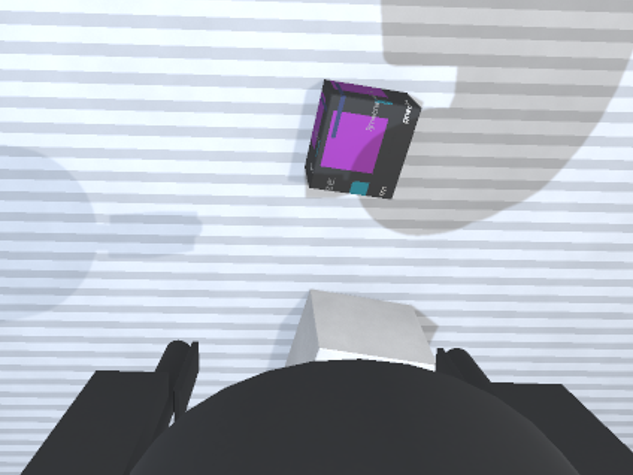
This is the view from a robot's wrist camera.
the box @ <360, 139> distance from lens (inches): 13
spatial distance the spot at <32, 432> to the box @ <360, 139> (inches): 19
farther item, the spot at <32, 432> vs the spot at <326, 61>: spot at <32, 432>
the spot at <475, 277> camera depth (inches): 18
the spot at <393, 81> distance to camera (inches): 14
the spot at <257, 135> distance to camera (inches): 14
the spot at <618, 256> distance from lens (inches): 18
